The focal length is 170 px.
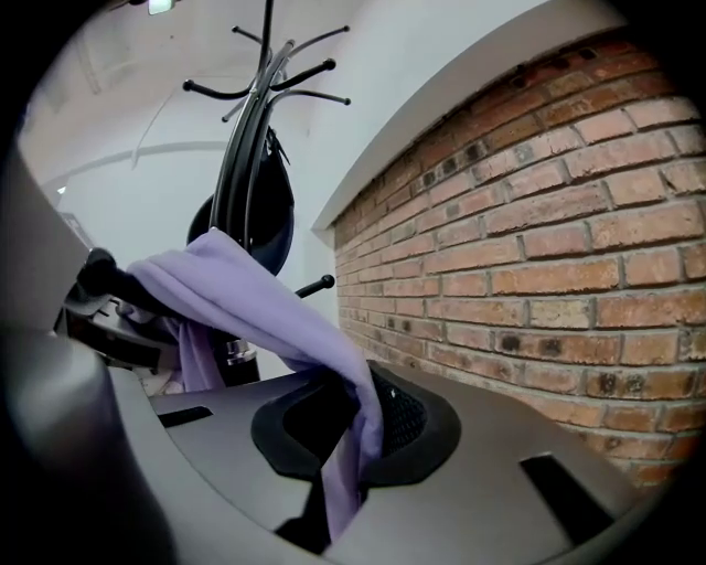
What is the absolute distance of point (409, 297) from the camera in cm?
47.6

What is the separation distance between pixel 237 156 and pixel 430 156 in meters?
0.448

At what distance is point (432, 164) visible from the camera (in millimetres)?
369

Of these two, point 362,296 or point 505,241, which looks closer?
point 505,241

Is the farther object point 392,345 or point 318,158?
point 318,158

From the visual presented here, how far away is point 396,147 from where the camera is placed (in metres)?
0.391

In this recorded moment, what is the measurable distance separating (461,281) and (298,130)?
159.2cm

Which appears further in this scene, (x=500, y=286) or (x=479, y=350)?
(x=479, y=350)

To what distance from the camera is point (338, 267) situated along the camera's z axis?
0.963 m

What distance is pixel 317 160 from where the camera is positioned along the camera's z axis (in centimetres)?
80.7

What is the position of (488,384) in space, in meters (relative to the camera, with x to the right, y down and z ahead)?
(0.269, 0.218, 0.263)

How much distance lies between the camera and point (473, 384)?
0.290 m

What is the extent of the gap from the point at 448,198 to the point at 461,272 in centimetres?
17.9

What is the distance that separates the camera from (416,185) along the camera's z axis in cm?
42.8

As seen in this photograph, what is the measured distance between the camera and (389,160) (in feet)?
1.478

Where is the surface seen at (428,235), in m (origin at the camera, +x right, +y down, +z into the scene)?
(0.181, -0.117, 0.410)

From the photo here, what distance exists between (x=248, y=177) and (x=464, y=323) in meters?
0.456

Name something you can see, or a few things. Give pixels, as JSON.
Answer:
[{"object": "garment", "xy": [254, 305]}]
